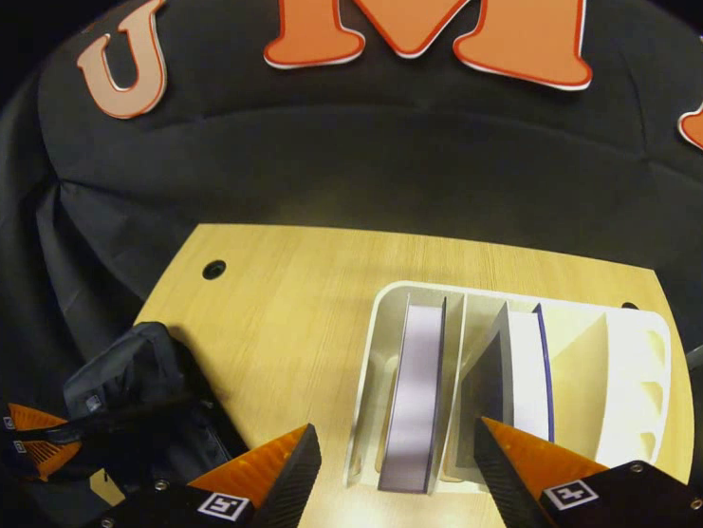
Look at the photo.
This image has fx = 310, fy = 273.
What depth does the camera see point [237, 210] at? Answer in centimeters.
I'd estimate 62.1 cm.
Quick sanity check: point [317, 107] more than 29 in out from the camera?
No
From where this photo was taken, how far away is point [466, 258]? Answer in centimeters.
51.8 cm or so.
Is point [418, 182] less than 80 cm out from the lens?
Yes
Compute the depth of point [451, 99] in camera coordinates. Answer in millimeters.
302 mm, roughly.
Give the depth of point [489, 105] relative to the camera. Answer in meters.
Its depth is about 0.293 m.
